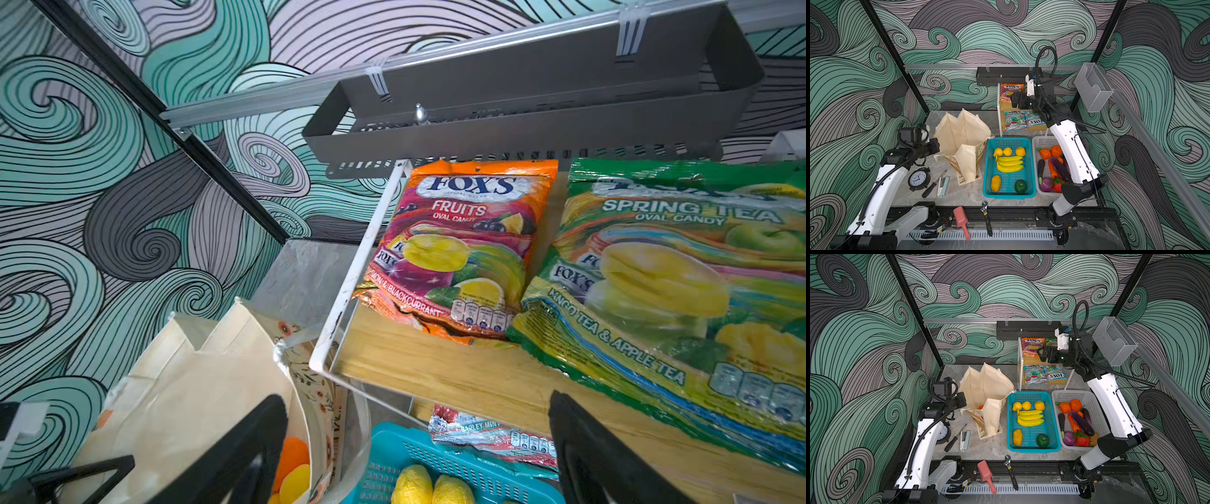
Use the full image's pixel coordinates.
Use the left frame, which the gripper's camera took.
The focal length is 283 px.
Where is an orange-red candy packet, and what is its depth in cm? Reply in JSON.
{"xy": [458, 244], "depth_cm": 20.1}
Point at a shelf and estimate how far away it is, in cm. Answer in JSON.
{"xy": [458, 375], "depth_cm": 18.6}
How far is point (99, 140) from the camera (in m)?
0.54
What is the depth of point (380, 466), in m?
0.40
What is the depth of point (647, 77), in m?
0.28
